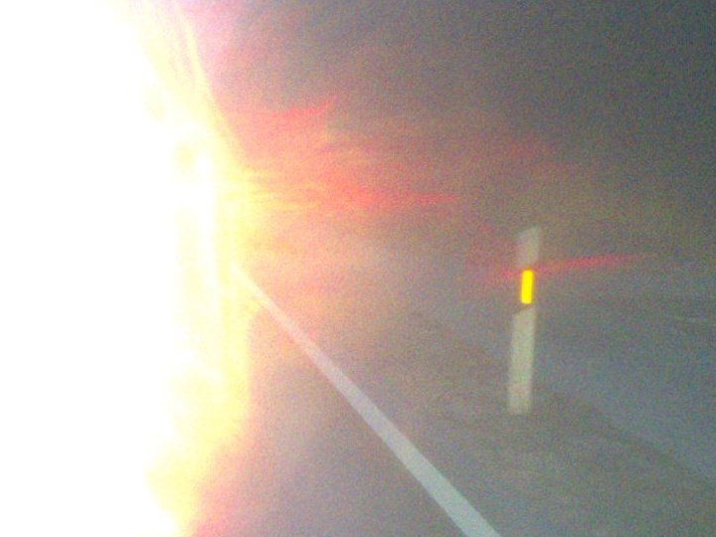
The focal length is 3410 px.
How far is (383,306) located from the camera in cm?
1947

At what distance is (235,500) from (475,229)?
14.3 ft

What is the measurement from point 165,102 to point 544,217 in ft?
15.0

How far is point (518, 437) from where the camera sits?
1914 centimetres

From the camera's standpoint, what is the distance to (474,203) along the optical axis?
19214 mm

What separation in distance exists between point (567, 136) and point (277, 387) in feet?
14.3

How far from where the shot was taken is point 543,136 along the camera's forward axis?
63.9ft

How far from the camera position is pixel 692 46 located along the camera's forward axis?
193 ft

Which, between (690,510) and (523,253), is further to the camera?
(523,253)

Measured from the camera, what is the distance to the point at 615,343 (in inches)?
762

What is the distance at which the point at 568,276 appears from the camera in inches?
760

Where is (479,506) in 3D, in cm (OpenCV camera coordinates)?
(50, 98, 1421)

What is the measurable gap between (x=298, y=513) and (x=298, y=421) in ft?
2.05

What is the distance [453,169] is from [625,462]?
8.67ft

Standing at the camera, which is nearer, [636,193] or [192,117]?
[636,193]

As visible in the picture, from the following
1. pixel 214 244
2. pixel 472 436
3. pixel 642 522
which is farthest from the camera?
pixel 214 244

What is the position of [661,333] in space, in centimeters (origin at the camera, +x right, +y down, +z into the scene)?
(170, 36, 1927)

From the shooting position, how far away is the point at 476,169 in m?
19.3

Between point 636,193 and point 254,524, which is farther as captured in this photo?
point 254,524

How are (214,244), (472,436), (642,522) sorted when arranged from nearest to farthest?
(642,522)
(472,436)
(214,244)

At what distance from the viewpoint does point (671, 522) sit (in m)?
13.9

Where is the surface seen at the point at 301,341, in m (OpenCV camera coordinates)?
(-0.38, 0.49, 23.03)

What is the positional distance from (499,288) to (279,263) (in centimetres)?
416
